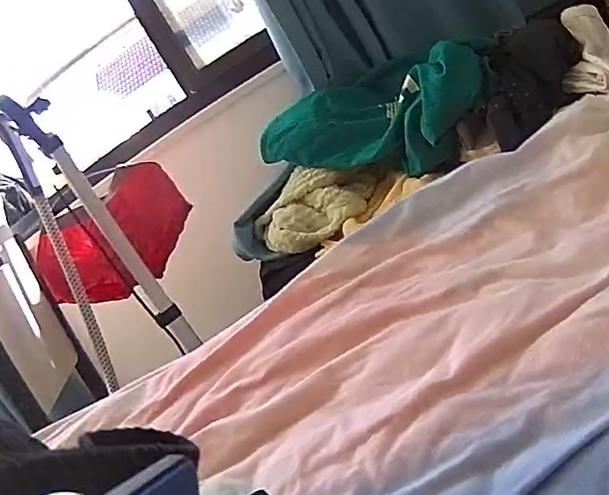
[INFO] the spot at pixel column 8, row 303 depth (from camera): 119.8 cm
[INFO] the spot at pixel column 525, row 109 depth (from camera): 122.2 cm
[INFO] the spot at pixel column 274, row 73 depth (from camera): 177.5 cm
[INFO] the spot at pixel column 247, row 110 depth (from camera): 180.5 cm
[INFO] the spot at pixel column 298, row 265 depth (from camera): 144.9 cm
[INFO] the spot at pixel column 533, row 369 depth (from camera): 39.4 cm
